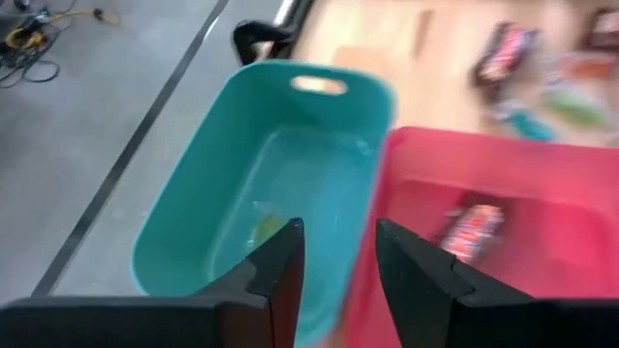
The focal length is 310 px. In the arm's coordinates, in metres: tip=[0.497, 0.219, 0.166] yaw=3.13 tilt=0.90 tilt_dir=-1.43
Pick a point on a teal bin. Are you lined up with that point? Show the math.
Teal bin: pixel (278, 163)
Where the gripper would land, going straight down: (359, 287)
Offset right in the image ≈ -0.071 m
Offset up in the image ≈ 0.128 m
Image right, in the arm's axes = (cos(yaw), sin(yaw)) = (cos(3.13), sin(3.13)) = (-1.000, 0.012)
Image up, in the arm's axes = (-sin(yaw), cos(yaw)) = (-0.012, -1.000)
Move = offset right × image right + offset up × image up = -0.071 × (-1.000, 0.012) + 0.128 × (-0.012, -1.000) = (0.069, -0.129) m
Goal = tip + move = (0.497, 0.219) + (0.069, -0.129) = (0.566, 0.090) m
Distance to move = √(0.069² + (-0.129)²) = 0.146 m
Lined up (within 0.02 m)? 0.146 ≥ 0.02, so no
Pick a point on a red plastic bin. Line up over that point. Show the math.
Red plastic bin: pixel (553, 257)
Where the gripper would land, going straight down: (359, 287)
Offset right in the image ≈ 0.142 m
Offset up in the image ≈ 0.027 m
Image right, in the arm's axes = (cos(yaw), sin(yaw)) = (cos(3.13), sin(3.13)) = (-1.000, 0.012)
Image up, in the arm's axes = (-sin(yaw), cos(yaw)) = (-0.012, -1.000)
Move = offset right × image right + offset up × image up = 0.142 × (-1.000, 0.012) + 0.027 × (-0.012, -1.000) = (-0.142, -0.025) m
Goal = tip + move = (0.497, 0.219) + (-0.142, -0.025) = (0.355, 0.194) m
Distance to move = √((-0.142)² + (-0.025)²) = 0.144 m
Lined up before the move (within 0.02 m)? 0.144 ≥ 0.02, so no
